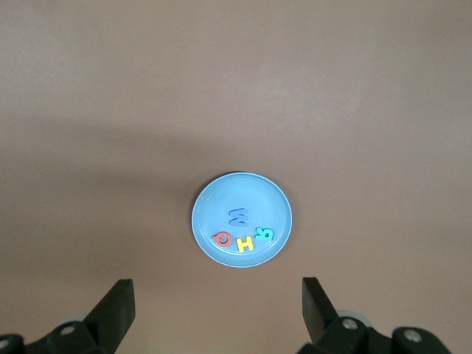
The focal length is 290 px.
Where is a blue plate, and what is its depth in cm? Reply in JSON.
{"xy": [241, 214], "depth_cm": 57.4}
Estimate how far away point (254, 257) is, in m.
0.588
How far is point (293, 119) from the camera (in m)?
0.545
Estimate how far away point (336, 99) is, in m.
0.539
